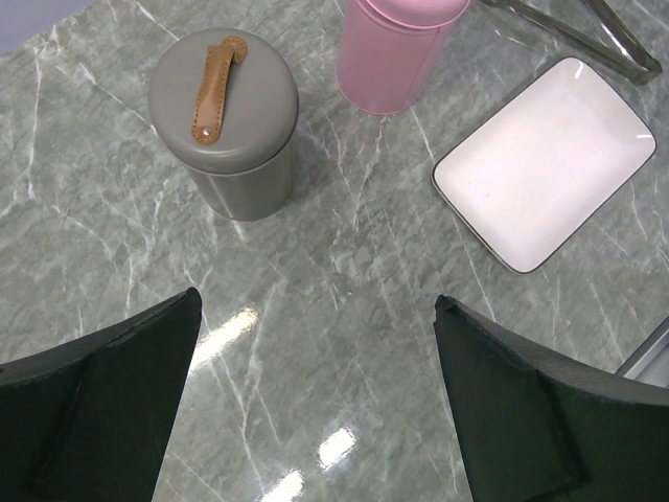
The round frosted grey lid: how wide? 105 mm.
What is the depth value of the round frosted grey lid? 290 mm.
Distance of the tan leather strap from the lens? 280 mm.
